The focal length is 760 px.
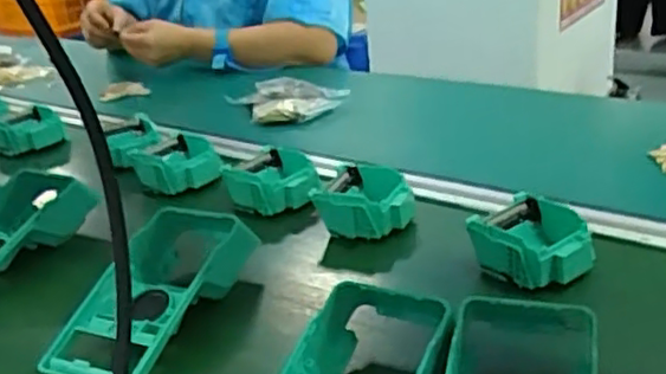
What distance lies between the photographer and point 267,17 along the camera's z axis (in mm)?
1227

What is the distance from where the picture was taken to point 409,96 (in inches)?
39.20

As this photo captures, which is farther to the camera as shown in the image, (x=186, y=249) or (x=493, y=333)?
(x=186, y=249)

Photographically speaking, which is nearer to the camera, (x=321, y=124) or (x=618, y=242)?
(x=618, y=242)

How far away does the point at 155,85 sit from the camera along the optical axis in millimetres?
1179

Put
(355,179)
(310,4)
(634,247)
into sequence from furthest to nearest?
(310,4) > (355,179) > (634,247)

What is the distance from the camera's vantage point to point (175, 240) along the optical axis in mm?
646

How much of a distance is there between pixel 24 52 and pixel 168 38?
1.102ft

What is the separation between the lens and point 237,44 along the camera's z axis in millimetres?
1222

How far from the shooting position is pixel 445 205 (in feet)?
2.353

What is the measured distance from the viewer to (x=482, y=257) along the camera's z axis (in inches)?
23.72

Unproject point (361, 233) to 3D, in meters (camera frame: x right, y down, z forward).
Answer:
(0.025, 0.041, 0.665)

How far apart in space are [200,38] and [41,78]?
0.918 feet

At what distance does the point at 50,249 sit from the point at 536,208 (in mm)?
453

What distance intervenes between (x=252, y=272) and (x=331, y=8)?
0.668m

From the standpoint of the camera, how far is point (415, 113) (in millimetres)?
965

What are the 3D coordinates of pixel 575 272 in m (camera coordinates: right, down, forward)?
(0.183, 0.065, 0.576)

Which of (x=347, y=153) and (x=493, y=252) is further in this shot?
(x=347, y=153)

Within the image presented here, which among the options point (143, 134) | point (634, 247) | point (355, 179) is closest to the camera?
point (634, 247)

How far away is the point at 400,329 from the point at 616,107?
0.496 meters

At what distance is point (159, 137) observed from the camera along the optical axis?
890 millimetres

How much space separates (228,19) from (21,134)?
0.460m

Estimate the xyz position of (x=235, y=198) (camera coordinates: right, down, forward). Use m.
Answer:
(-0.095, 0.011, 0.745)
